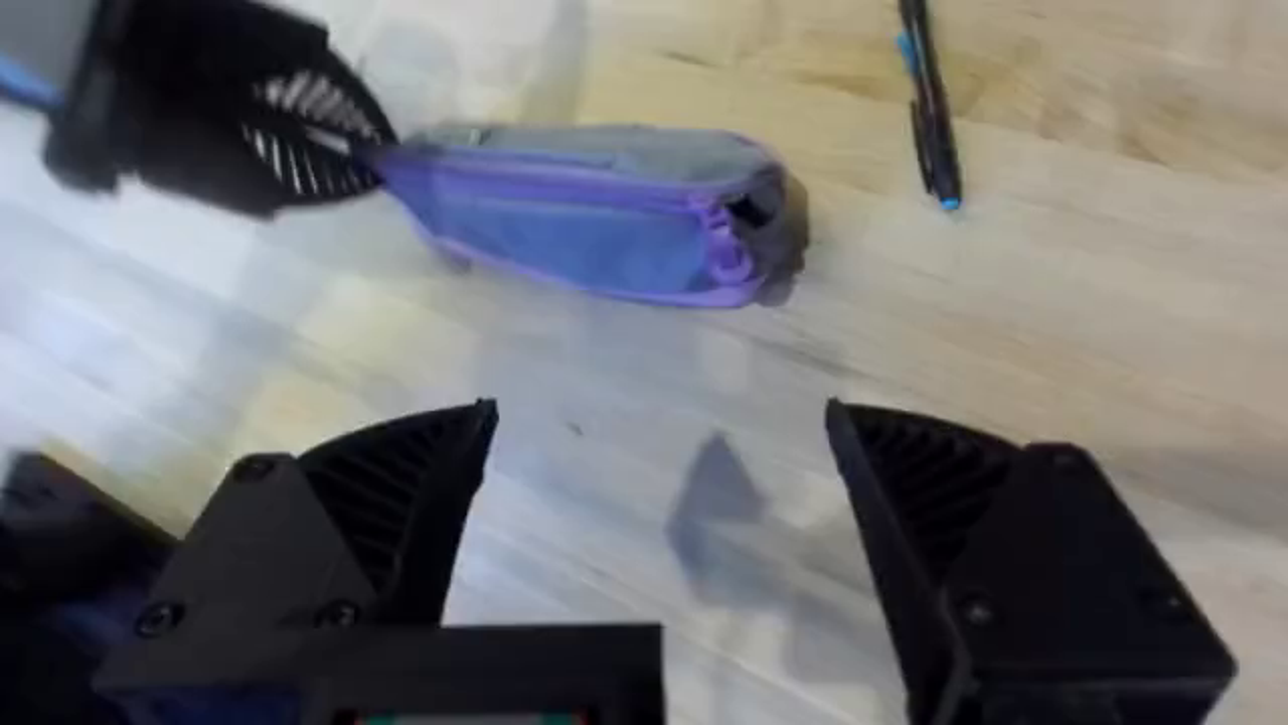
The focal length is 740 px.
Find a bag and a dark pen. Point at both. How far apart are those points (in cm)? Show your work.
Bag: pixel (632, 212), depth ≈ 30.8 cm
Dark pen: pixel (932, 119), depth ≈ 35.0 cm
Difference in the image plane ≈ 15.1 cm
Depth difference = 35.0 − 30.8 = 4.2 cm
Straight-line distance = √(difference in the image plane² + depth difference²) = √(15.1² + 4.2²) = 15.7 cm
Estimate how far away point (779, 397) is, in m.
0.364
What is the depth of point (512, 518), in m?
0.399
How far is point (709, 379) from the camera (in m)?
0.376
